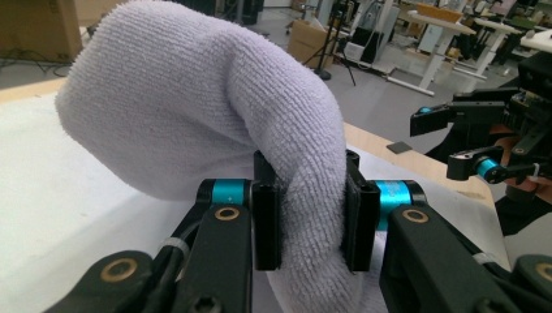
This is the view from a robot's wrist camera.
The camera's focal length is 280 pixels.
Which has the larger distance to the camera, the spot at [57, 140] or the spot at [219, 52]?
the spot at [57, 140]
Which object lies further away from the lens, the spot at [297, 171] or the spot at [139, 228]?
the spot at [139, 228]
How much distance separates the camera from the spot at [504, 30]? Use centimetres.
378.5 centimeters
